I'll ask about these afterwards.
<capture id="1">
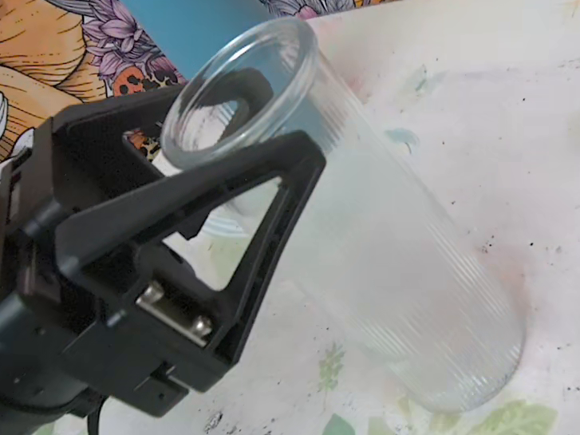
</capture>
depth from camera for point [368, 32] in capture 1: 61.4 centimeters.
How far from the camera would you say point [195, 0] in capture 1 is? 45.1 centimeters.
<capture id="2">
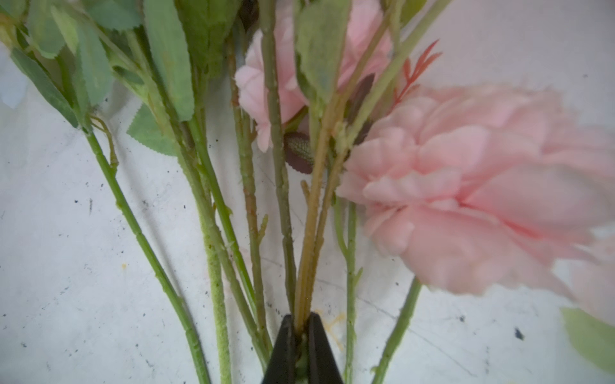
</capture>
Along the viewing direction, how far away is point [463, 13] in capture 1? 52.3 centimeters.
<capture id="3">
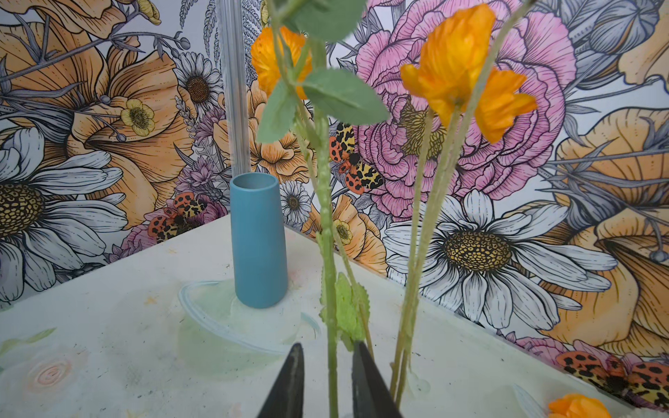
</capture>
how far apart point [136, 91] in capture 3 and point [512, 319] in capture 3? 82.1 centimeters.
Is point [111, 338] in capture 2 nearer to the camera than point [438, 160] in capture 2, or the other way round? Point [438, 160] in capture 2.
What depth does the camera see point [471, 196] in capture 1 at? 37.9 centimeters.
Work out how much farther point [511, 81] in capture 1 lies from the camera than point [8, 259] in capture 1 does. 22.9 centimeters.
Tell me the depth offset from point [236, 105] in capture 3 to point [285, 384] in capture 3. -53.9 centimeters.
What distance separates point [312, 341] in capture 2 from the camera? 7.6 centimeters.
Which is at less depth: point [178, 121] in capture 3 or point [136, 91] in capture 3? Point [136, 91] in capture 3.
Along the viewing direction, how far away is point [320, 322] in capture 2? 8.7 centimeters.
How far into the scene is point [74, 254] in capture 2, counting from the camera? 16.7 centimeters.
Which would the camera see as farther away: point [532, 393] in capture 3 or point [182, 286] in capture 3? Point [182, 286] in capture 3.
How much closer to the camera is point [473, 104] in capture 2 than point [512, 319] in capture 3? 37.4 centimeters.
